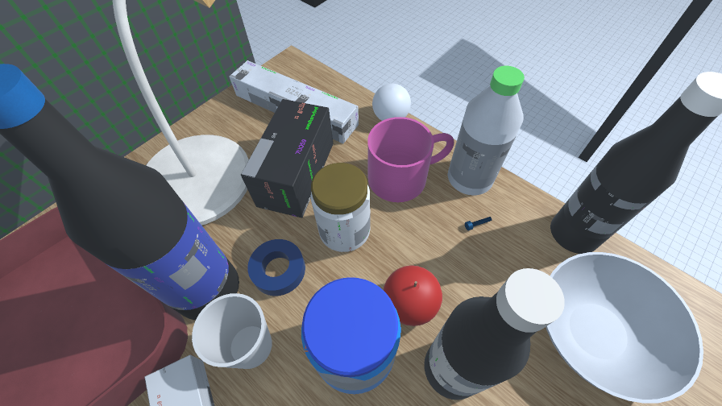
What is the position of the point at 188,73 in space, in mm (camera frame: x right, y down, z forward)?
(-335, -252, 742)

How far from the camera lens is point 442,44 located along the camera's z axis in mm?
2063

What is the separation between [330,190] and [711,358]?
1.416 ft

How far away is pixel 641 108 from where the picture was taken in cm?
178.2

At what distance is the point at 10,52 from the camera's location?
1.698ft

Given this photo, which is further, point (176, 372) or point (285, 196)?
point (285, 196)

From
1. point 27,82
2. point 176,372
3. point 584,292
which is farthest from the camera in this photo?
point 584,292

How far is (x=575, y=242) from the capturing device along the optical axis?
17.51 inches

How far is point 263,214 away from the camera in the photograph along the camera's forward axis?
1.634 ft

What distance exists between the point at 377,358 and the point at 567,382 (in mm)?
224

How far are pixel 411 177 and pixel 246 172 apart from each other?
19.5 cm

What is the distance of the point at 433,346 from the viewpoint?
0.339 metres

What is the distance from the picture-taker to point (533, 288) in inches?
7.92

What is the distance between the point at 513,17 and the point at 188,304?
2.388m

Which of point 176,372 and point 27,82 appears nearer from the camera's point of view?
point 27,82

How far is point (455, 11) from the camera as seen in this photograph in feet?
7.293

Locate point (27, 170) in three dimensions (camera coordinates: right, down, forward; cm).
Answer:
(-54.0, -5.3, 61.7)

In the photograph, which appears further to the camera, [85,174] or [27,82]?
[85,174]

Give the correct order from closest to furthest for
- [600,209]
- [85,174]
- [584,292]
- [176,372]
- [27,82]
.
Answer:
[27,82] → [85,174] → [176,372] → [600,209] → [584,292]

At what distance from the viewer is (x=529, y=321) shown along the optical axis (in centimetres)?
19.2

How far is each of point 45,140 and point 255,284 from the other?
258mm

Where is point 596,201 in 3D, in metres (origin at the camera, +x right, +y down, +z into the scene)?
(0.240, -0.001, 0.387)

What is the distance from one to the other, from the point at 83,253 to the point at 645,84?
158.4 cm
